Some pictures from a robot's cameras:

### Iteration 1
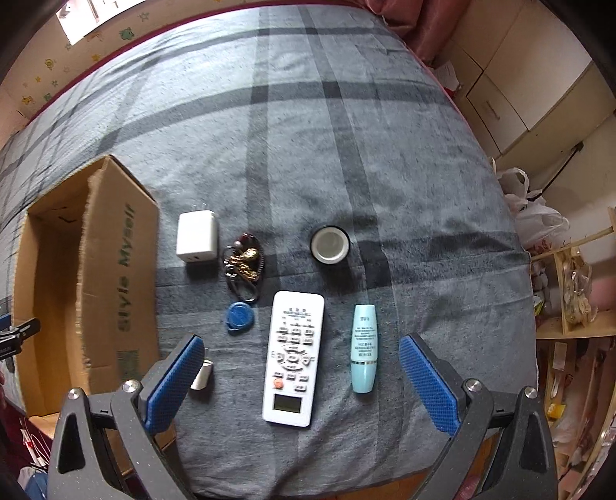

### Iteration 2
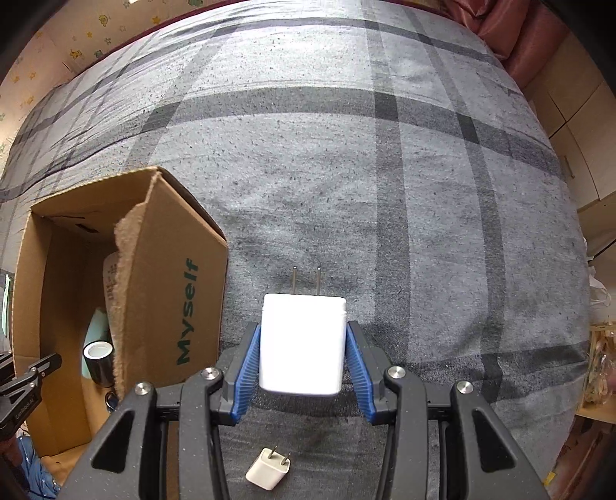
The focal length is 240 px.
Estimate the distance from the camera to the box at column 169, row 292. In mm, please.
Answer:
113 mm.
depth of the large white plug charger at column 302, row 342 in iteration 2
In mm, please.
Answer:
102 mm.
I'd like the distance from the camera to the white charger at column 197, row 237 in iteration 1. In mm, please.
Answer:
232 mm.
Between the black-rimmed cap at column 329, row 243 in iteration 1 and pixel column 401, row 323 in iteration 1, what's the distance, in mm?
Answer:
112 mm.
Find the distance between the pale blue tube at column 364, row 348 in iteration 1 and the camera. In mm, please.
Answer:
209 mm.
